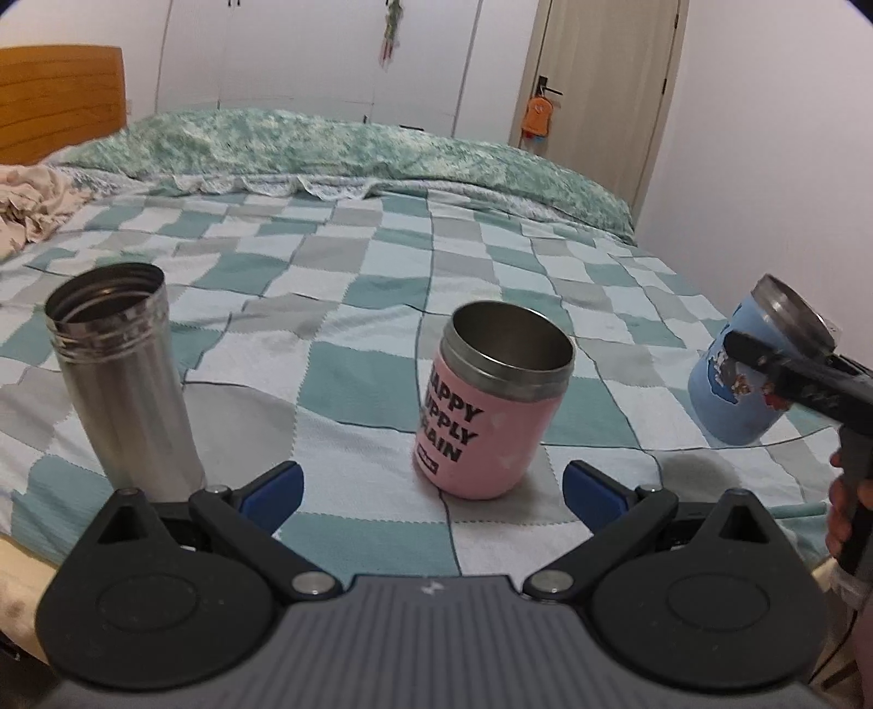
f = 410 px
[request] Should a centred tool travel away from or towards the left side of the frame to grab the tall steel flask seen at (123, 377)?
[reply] towards
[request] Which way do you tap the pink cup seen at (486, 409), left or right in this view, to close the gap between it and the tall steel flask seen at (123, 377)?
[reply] left
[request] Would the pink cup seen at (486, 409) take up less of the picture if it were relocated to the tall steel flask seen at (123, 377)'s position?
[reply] no
